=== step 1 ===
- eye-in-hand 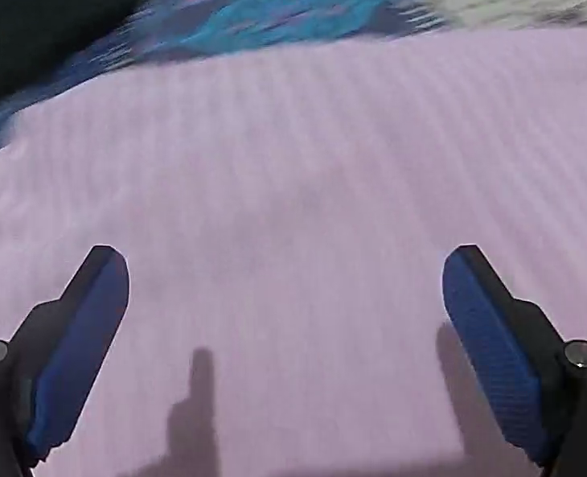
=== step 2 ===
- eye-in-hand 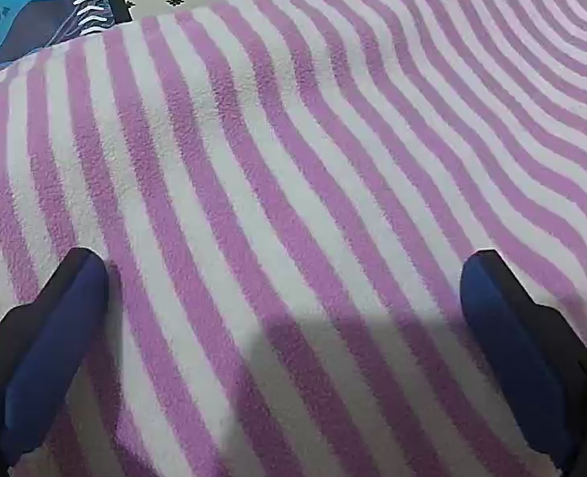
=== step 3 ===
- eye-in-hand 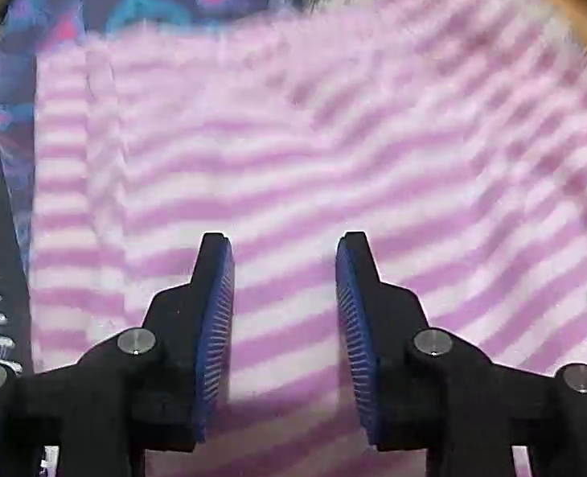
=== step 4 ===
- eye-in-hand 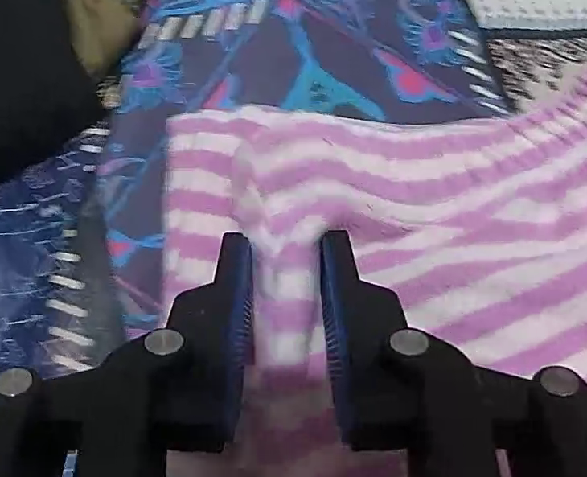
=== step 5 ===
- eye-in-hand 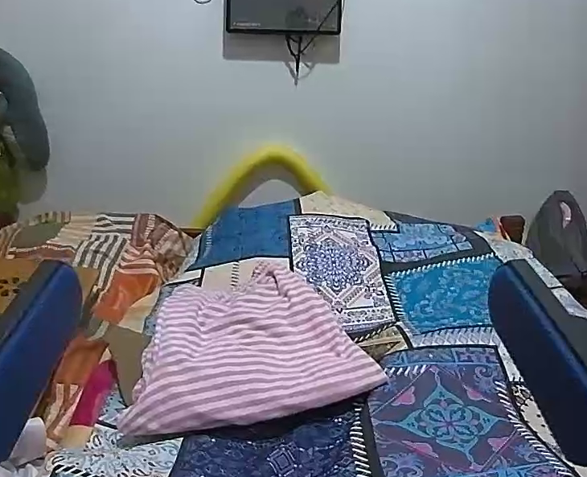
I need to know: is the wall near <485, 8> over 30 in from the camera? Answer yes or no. yes
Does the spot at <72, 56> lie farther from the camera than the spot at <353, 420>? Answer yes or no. yes
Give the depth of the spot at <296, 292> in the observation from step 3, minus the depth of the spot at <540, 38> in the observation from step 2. -1.6 in
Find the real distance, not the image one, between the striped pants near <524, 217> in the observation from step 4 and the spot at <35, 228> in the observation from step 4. 7.5 in
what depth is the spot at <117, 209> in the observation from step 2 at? 5.3 in
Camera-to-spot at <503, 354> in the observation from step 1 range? 3.2 in
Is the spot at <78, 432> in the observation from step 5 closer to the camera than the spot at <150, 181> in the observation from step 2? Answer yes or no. no
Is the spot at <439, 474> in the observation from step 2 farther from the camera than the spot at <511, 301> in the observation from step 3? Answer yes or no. no
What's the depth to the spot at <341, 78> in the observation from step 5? 66.6 in
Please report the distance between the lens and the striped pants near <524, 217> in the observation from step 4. 6.2 in
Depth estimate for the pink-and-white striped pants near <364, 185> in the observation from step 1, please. 7.4 in
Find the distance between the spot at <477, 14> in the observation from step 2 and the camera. 6.6 in
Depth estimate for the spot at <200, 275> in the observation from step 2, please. 5.1 in
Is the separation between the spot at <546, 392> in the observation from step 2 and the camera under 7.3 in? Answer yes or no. yes
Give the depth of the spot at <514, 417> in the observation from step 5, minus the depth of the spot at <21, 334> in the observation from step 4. 13.5 in
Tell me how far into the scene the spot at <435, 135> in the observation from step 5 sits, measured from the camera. 71.1 in
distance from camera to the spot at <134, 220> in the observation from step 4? 6.5 in
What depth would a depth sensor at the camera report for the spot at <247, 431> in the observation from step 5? 21.0 in
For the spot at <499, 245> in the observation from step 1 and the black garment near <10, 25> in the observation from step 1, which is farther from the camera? the black garment near <10, 25> in the observation from step 1
